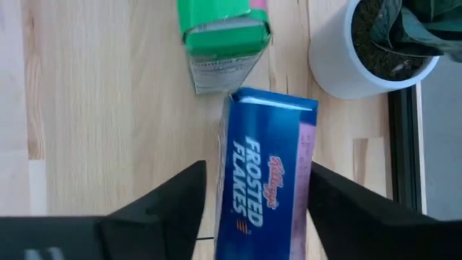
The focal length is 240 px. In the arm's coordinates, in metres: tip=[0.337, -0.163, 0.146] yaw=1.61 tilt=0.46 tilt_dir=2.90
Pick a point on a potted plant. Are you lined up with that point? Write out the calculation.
Potted plant: pixel (379, 45)
Spot straight below the gripper: (255, 171)
Error right in the picture ≈ 0.122 m
Error up in the picture ≈ 0.097 m
Picture right, in the arm's axes = (cos(yaw), sin(yaw)) = (cos(1.61), sin(1.61)) = (-0.039, 0.999)
Picture up, in the arm's axes = (-sin(yaw), cos(yaw)) = (-0.999, -0.039)
Move = error right × picture right + error up × picture up = 0.122 × (-0.039, 0.999) + 0.097 × (-0.999, -0.039) = (-0.102, 0.118) m
Target = tip + move = (0.337, -0.163) + (-0.102, 0.118) = (0.235, -0.045) m
Length of the move = √((-0.102)² + 0.118²) = 0.156 m
Lined up (within 0.02 m)? 0.156 ≥ 0.02, so no
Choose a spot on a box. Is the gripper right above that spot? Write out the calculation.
Box: pixel (225, 29)
Spot straight below the gripper: (255, 171)
Error right in the picture ≈ -0.016 m
Error up in the picture ≈ 0.057 m
Picture right, in the arm's axes = (cos(yaw), sin(yaw)) = (cos(1.61), sin(1.61)) = (-0.039, 0.999)
Picture up, in the arm's axes = (-sin(yaw), cos(yaw)) = (-0.999, -0.039)
Move = error right × picture right + error up × picture up = -0.016 × (-0.039, 0.999) + 0.057 × (-0.999, -0.039) = (-0.056, -0.018) m
Target = tip + move = (0.337, -0.163) + (-0.056, -0.018) = (0.281, -0.181) m
Length of the move = √((-0.056)² + (-0.018)²) = 0.059 m
Lined up (within 0.02 m)? 0.059 ≥ 0.02, so no
